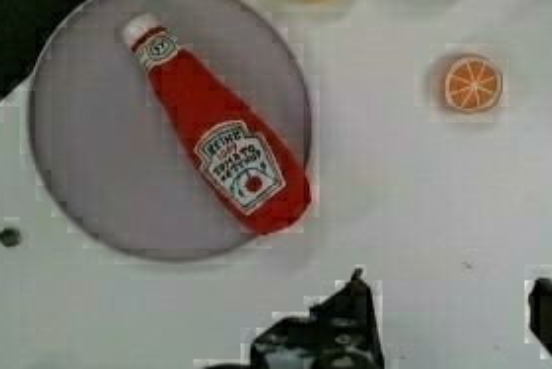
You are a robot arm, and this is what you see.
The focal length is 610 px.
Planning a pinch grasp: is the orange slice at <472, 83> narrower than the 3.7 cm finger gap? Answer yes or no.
no
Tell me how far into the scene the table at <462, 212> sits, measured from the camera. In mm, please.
552
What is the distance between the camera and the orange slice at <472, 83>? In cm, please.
54.5
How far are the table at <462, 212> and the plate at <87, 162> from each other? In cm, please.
33.3
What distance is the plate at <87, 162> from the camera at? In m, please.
0.527
